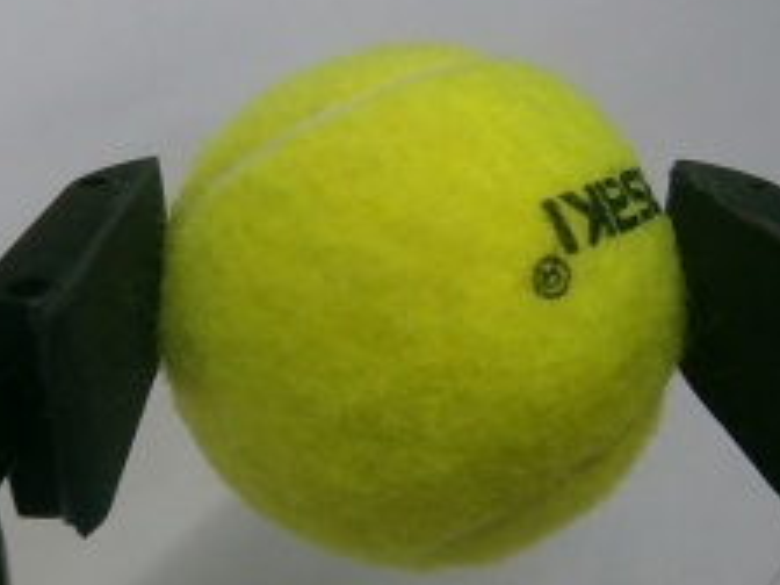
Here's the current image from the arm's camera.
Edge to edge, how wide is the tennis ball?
67 mm
